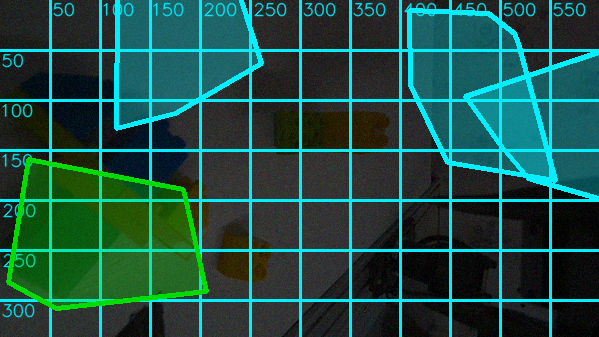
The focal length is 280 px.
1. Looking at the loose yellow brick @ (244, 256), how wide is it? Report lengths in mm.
approximately 43 mm
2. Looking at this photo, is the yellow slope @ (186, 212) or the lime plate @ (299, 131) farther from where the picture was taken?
the lime plate
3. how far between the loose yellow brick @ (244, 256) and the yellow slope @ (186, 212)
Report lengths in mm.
approximately 79 mm
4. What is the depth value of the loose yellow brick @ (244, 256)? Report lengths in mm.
approximately 240 mm
